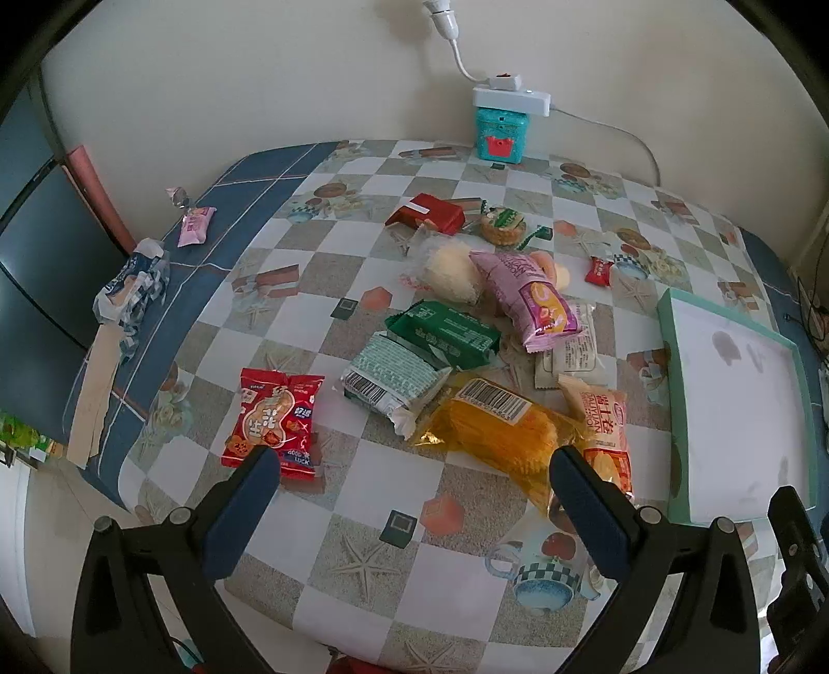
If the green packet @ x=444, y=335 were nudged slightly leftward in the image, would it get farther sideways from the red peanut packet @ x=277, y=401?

no

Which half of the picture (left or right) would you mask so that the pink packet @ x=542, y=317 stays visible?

left

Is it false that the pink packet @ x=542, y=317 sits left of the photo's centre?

yes

